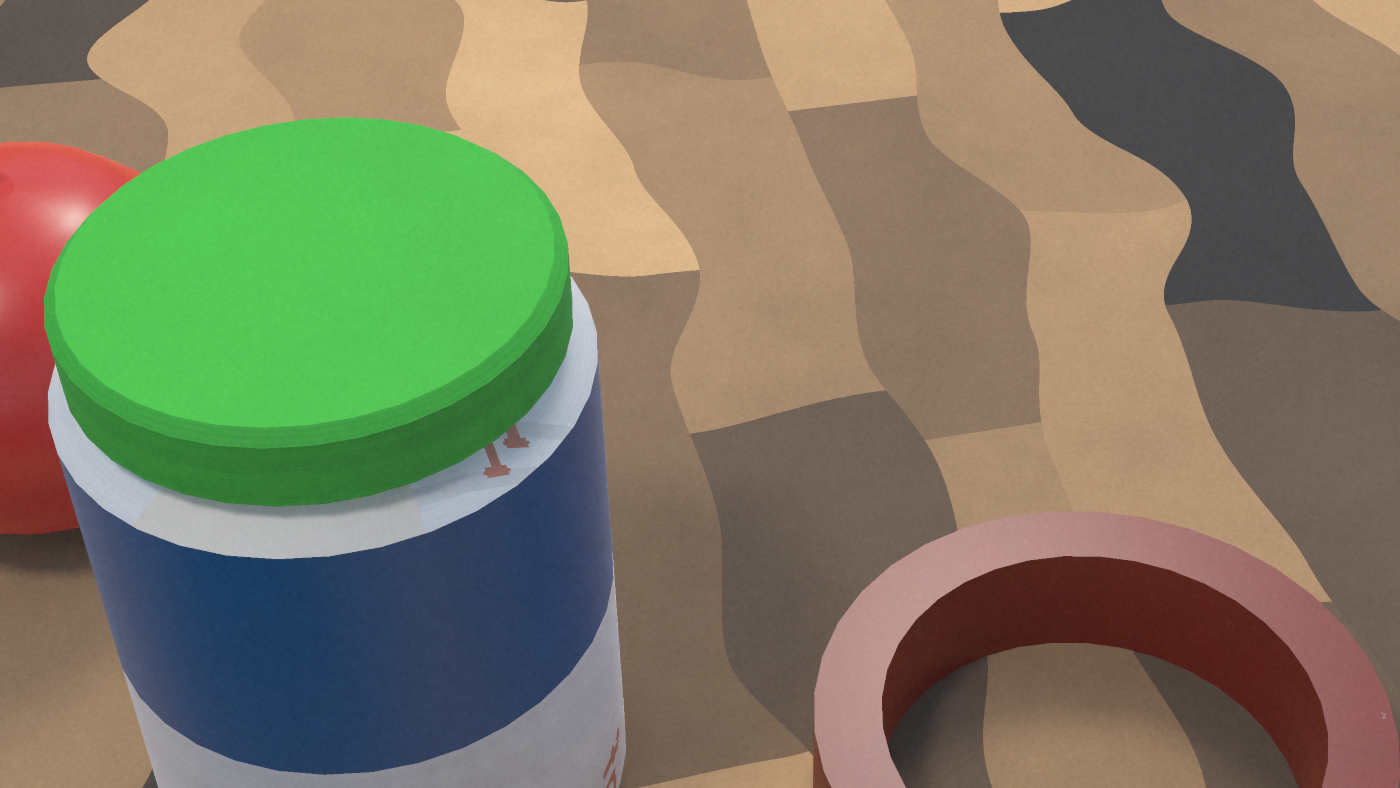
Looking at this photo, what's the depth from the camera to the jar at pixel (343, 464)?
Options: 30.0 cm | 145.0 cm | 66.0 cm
30.0 cm

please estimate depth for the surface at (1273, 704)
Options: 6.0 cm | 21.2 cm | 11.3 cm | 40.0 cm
40.0 cm

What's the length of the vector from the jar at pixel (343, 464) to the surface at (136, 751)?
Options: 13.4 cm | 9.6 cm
13.4 cm

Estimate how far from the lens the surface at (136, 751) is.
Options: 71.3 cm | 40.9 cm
40.9 cm

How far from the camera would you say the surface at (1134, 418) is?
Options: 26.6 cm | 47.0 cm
47.0 cm

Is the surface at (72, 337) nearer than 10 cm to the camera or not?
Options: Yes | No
No

